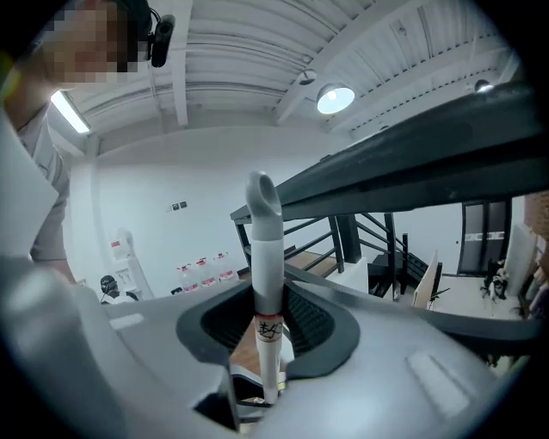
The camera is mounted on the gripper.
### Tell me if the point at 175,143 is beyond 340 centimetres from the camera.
no

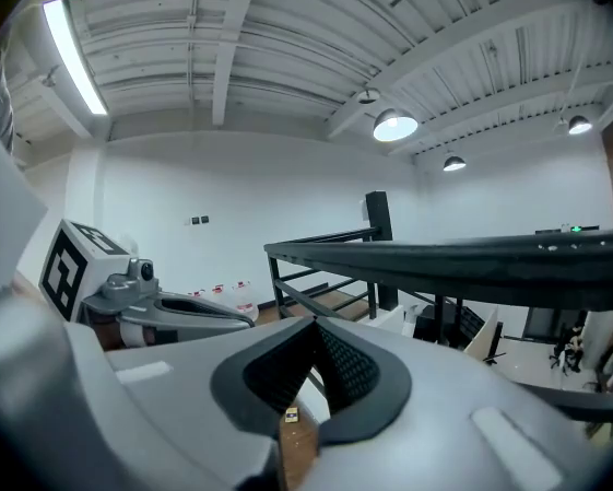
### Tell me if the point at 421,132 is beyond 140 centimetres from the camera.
yes

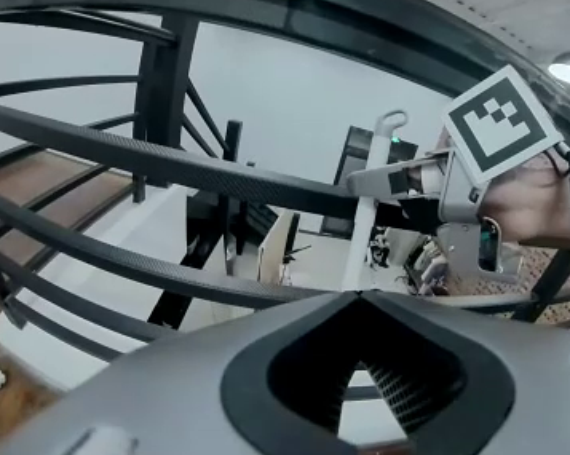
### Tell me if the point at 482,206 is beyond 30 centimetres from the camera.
no

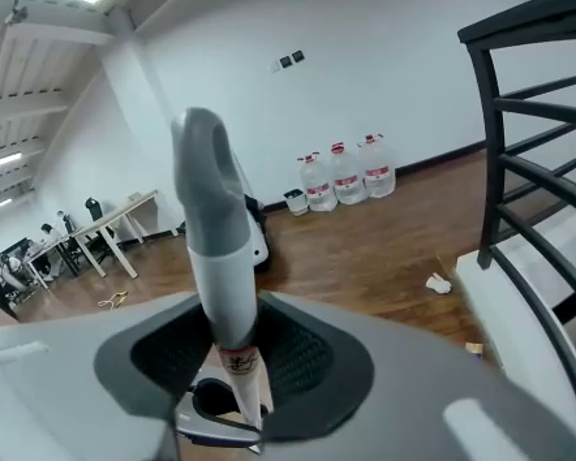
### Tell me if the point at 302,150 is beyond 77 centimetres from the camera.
yes

